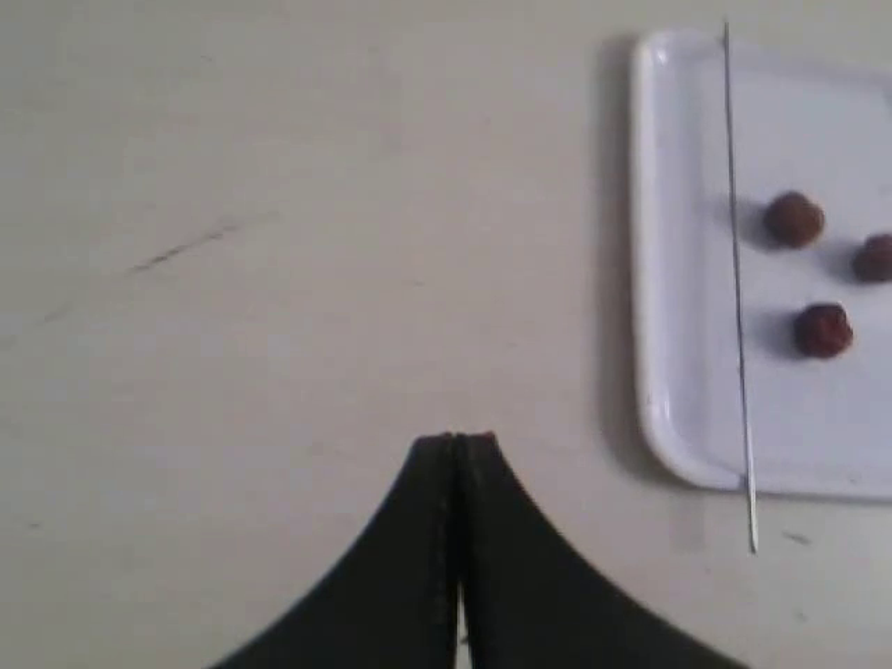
how much left or right till im lined up with the metal skewer @ (729, 98)
In cm, please. Use signs: + is right. +16.0
how much left or right till im lined up with the white tray @ (813, 124)
In cm, please. Use signs: + is right. +20.8
how far ahead of the gripper tips is the white tray @ (813, 124) along its axis
In cm, please. 30.3
How far must the jaws travel forward to reach the level of the metal skewer @ (729, 98)? In cm, please. 30.5
wrist camera: gripper needs up or down to point at the metal skewer @ (729, 98)? up
